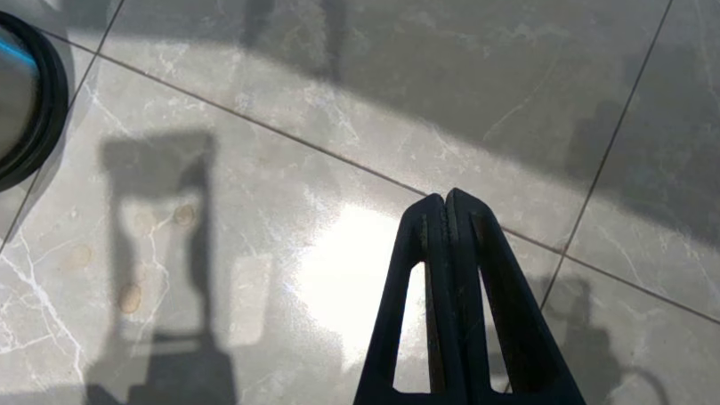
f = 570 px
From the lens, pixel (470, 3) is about 26 inches away.
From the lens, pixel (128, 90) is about 28 inches away.
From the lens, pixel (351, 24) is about 27 inches away.
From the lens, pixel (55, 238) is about 27 inches away.
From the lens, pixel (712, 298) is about 23 inches away.
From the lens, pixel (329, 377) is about 25 inches away.
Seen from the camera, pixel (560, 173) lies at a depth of 24 inches.
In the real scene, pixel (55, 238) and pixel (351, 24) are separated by 17 inches, point to point.
